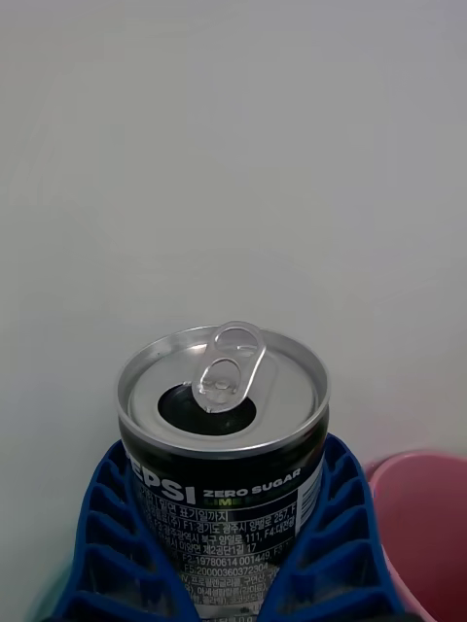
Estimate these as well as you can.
is the spot at (x=170, y=305) more distant from the lens than the spot at (x=21, y=222)
yes
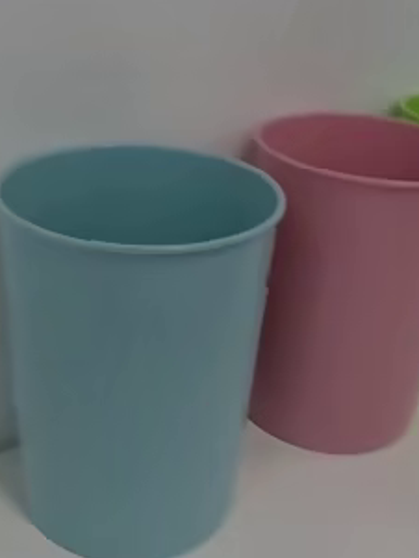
is the pink bin @ (x=356, y=279) more distant from the lens than the light blue bin @ (x=132, y=353)
yes
